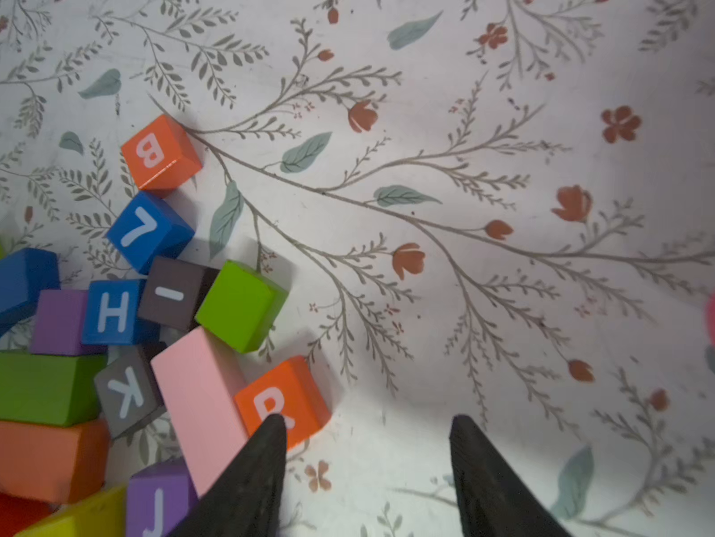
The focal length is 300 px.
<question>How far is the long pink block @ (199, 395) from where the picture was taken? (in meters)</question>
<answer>Its depth is about 0.134 meters.</answer>
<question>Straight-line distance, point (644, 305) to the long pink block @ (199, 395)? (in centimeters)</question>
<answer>Estimated: 18.8 centimeters.</answer>
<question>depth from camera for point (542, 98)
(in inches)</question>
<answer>Estimated at 5.4 inches.</answer>
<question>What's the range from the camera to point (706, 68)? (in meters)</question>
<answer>Depth: 0.125 meters.</answer>
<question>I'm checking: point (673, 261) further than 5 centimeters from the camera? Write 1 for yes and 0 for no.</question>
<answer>1</answer>
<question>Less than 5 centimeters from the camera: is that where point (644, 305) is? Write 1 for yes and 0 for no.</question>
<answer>0</answer>
